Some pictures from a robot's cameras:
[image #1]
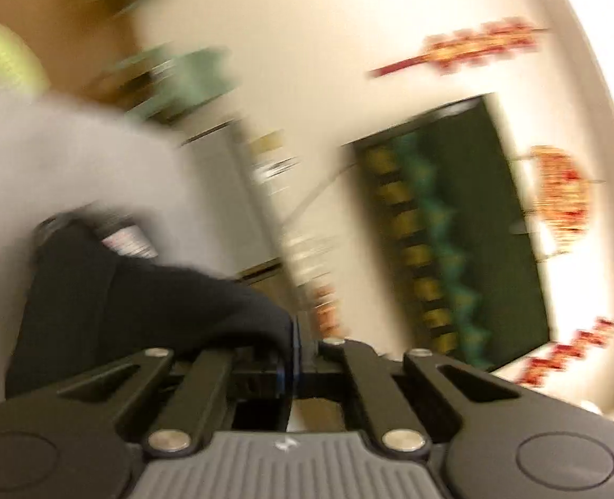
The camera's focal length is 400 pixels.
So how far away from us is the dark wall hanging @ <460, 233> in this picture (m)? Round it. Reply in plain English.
The distance from the camera to the dark wall hanging @ <460, 233> is 1.9 metres.
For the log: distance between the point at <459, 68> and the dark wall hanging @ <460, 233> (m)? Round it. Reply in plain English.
As the crow flies, the point at <459, 68> to the dark wall hanging @ <460, 233> is 0.9 metres.
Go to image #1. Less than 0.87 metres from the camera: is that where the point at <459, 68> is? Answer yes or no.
No.
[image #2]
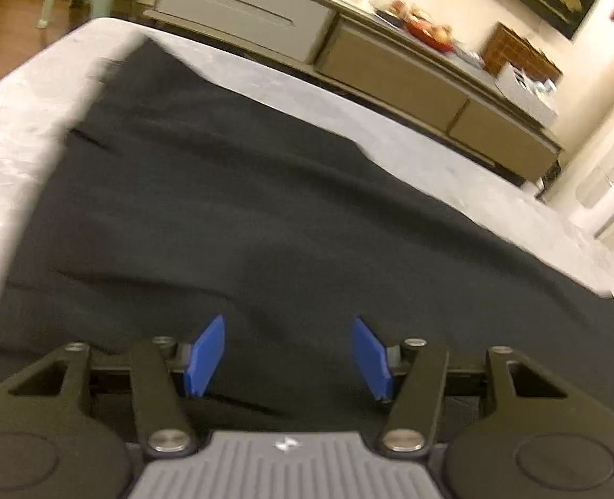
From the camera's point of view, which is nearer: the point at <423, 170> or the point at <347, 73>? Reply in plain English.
Of the point at <423, 170> and the point at <347, 73>, nearest the camera position is the point at <423, 170>.
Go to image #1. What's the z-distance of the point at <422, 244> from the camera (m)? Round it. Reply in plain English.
The range from the camera to the point at <422, 244> is 1.9 metres.
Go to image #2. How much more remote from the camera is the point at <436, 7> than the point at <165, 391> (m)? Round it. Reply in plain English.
The point at <436, 7> is more remote from the camera than the point at <165, 391> by 1.4 metres.
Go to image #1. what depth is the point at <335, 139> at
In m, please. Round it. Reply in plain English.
The range from the camera to the point at <335, 139> is 2.0 metres.
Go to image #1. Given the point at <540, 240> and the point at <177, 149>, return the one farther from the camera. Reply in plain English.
Of the two, the point at <540, 240> and the point at <177, 149>, the farther is the point at <540, 240>.
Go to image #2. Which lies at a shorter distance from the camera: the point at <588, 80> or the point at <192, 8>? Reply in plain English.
Between the point at <192, 8> and the point at <588, 80>, the nearer to the camera turns out to be the point at <192, 8>.
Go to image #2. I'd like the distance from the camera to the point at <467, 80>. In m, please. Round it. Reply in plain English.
The picture puts the point at <467, 80> at a depth of 1.4 metres.
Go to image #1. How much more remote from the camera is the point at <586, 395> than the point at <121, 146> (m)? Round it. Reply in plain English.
Relative to the point at <121, 146>, the point at <586, 395> is further back by 1.8 metres.
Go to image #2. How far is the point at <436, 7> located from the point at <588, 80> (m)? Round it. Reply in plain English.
Measured in 3D, the distance from the point at <436, 7> to the point at <588, 80> is 1.0 metres.
